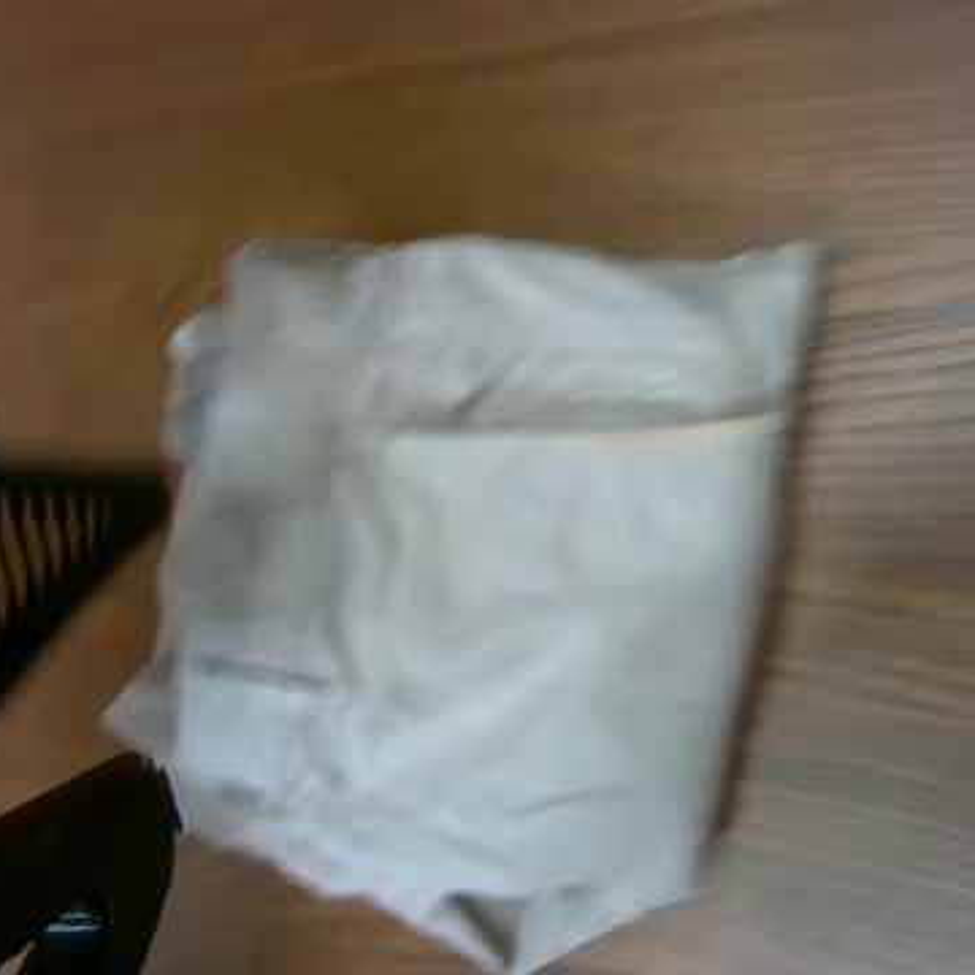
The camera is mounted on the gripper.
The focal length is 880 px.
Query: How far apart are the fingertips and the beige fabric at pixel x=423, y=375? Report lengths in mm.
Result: 229 mm
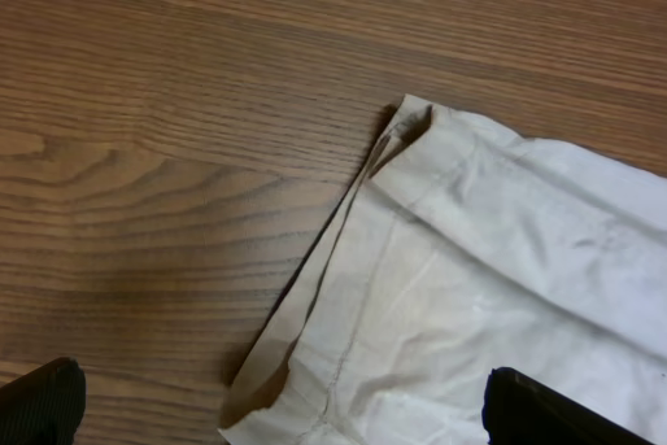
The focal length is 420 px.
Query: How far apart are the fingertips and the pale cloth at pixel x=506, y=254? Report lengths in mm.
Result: 208 mm
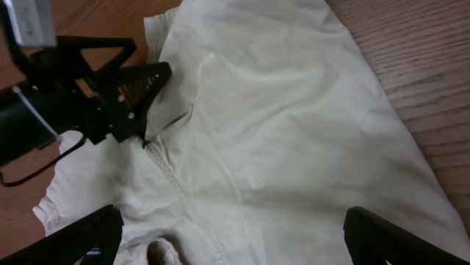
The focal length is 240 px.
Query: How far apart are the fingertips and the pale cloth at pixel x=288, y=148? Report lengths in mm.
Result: 149 mm
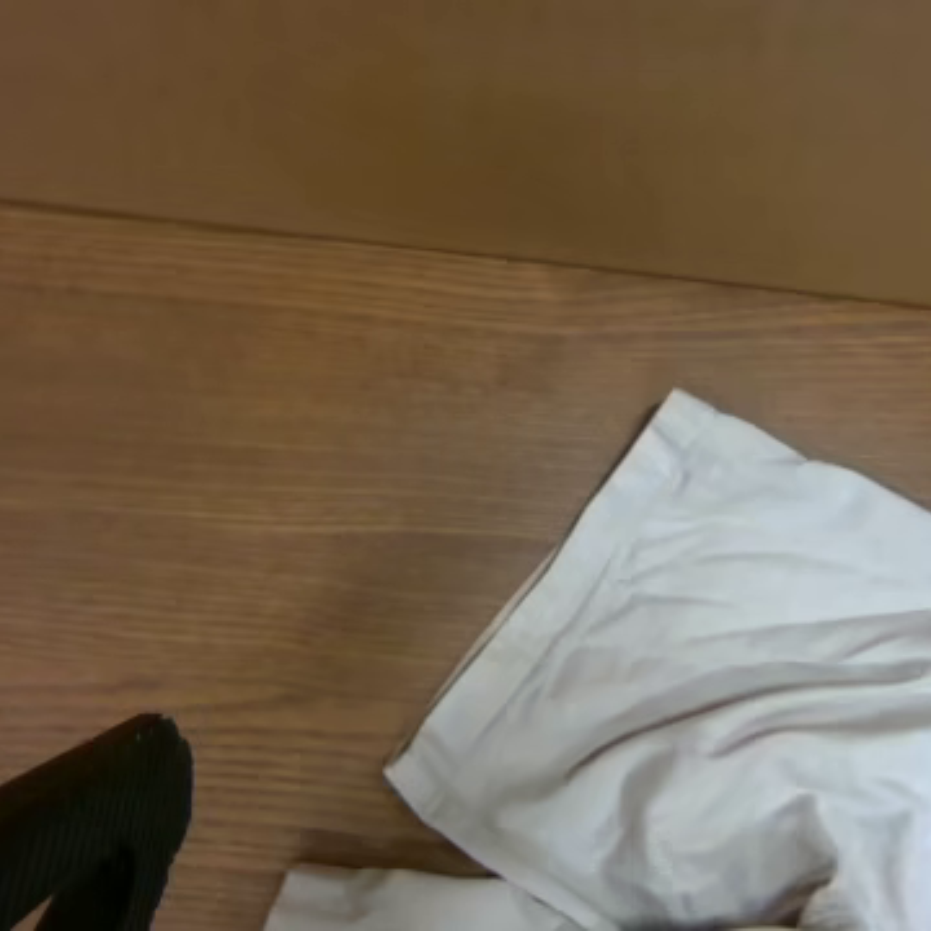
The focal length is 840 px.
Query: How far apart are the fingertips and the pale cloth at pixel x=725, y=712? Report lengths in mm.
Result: 354 mm
